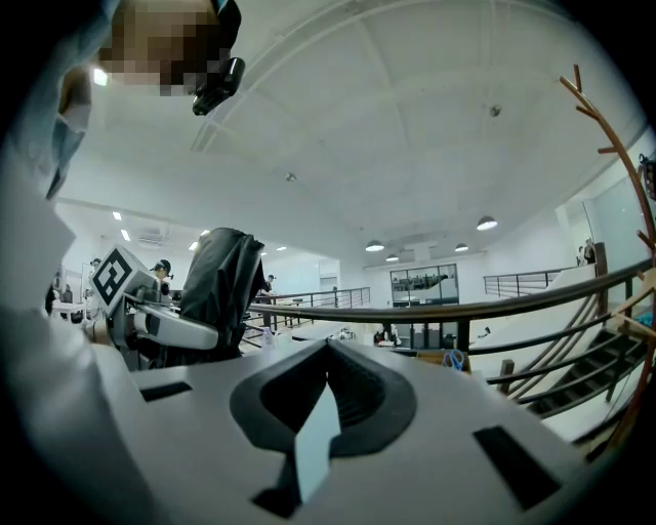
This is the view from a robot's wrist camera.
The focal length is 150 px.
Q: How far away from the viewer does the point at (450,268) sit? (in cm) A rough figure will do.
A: 528cm, roughly.
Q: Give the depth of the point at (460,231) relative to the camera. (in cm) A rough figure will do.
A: Roughly 492cm.
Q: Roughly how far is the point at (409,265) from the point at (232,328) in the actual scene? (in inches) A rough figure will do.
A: Approximately 262in.
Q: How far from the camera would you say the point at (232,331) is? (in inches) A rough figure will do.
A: The point at (232,331) sits about 6in away.
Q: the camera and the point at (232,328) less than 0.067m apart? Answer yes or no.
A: no
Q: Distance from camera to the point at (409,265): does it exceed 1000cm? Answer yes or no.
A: no
